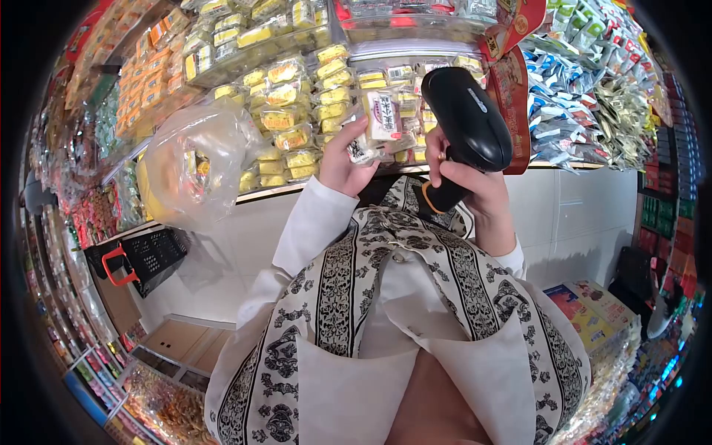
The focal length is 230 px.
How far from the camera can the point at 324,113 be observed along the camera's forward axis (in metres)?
0.367

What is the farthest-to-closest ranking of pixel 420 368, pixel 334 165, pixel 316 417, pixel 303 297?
pixel 334 165
pixel 303 297
pixel 420 368
pixel 316 417

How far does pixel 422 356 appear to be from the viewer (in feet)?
0.536

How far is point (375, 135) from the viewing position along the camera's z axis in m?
0.227

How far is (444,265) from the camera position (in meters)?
0.206

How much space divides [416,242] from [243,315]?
0.278 meters

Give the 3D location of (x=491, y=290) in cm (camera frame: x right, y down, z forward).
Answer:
(12.9, 5.8, 19.6)

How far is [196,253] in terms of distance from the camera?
154.8 centimetres

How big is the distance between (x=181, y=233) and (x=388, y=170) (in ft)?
6.592

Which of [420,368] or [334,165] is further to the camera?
[334,165]

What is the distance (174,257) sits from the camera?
1.422 meters

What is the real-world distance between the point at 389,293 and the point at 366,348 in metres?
0.056

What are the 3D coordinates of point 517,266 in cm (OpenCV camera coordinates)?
(22.5, 5.1, 27.3)

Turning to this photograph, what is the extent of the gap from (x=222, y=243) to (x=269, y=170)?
1292mm

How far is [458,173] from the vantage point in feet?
0.588

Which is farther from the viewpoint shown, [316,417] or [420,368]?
[420,368]

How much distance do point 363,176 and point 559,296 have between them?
1.376 meters

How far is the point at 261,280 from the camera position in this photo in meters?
0.321

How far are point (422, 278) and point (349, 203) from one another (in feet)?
0.485

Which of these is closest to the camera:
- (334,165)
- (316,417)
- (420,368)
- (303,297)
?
(316,417)

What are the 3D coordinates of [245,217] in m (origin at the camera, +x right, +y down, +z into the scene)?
(-0.708, -0.091, 1.258)

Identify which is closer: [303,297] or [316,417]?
[316,417]

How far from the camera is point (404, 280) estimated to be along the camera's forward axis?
8.20 inches
